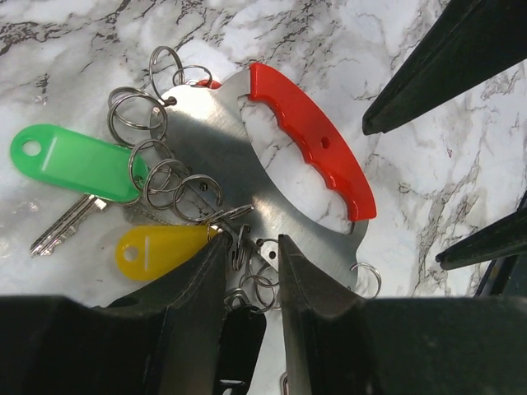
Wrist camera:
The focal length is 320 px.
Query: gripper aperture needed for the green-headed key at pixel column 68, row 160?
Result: 22 mm
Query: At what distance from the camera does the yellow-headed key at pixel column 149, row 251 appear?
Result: 131 mm
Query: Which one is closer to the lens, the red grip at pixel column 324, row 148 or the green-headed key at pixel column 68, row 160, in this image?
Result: The green-headed key
